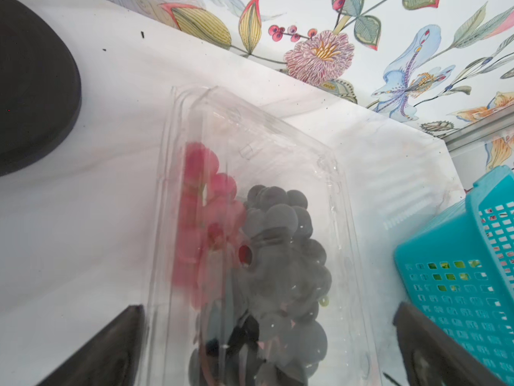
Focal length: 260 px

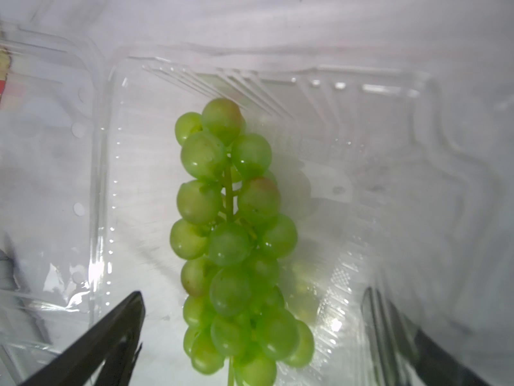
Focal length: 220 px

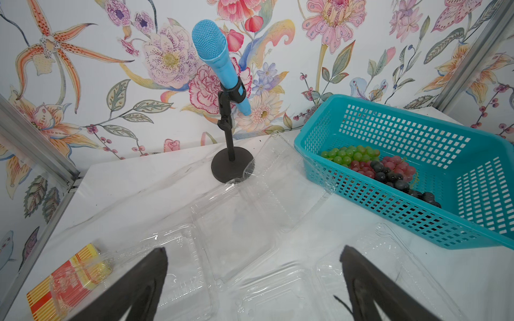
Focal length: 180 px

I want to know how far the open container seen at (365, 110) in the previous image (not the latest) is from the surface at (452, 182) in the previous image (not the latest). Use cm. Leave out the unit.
4.2

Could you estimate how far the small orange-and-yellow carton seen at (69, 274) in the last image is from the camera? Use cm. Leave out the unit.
29.2

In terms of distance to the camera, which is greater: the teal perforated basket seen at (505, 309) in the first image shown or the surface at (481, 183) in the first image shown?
surface at (481, 183) in the first image shown

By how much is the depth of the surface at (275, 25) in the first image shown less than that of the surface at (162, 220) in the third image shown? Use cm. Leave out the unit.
12.1

